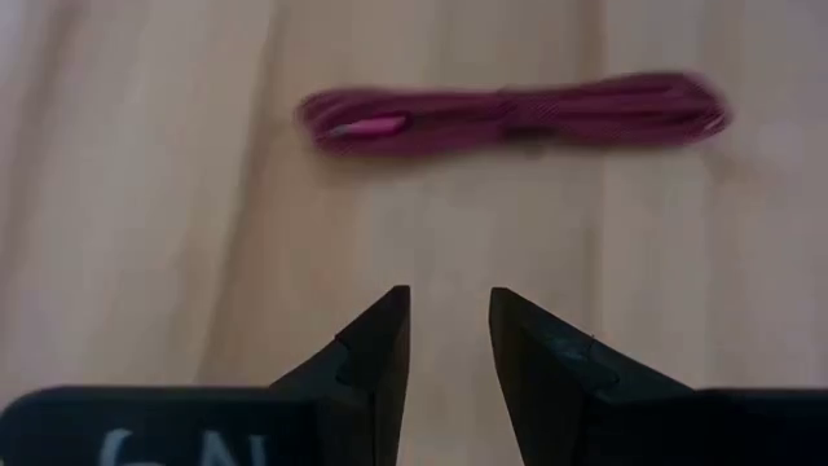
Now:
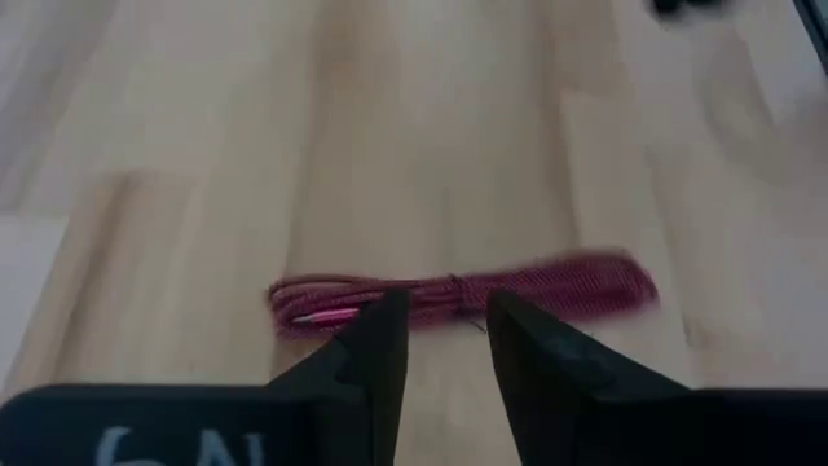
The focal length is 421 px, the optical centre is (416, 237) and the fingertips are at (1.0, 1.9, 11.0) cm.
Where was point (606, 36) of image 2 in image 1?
out of view
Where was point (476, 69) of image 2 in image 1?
out of view
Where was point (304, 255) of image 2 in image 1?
[288, 51]
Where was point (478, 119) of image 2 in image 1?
out of view
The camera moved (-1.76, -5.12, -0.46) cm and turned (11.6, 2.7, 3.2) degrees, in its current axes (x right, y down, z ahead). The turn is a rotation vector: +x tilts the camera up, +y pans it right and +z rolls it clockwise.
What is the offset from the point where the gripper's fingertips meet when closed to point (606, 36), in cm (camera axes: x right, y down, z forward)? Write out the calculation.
Same point in image 1: out of view, so can't triangulate
Estimated depth ≈ 27.2 cm
Right of the camera ≈ 12.4 cm
Down from the camera ≈ -13.1 cm
From the fingertips = (right, down, depth) − fingertips = (12.4, -13.1, 27.2) − (1.0, 1.9, 11.0) = (11.4, -15.0, 16.2) cm
Between the fingers? no
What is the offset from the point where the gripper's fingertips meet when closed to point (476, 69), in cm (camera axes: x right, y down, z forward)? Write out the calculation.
Same point in image 1: out of view, so can't triangulate
Estimated depth ≈ 24.4 cm
Right of the camera = (x − centre x) × depth / focal length = (476 − 416) × 24.4 / 421 = 3.5 cm
Down from the camera = (y − centre y) × depth / focal length = (69 − 237) × 24.4 / 421 = -9.7 cm
From the fingertips = (right, down, depth) − fingertips = (3.5, -9.7, 24.4) − (1.0, 1.9, 11.0) = (2.5, -11.6, 13.4) cm
Between the fingers? no
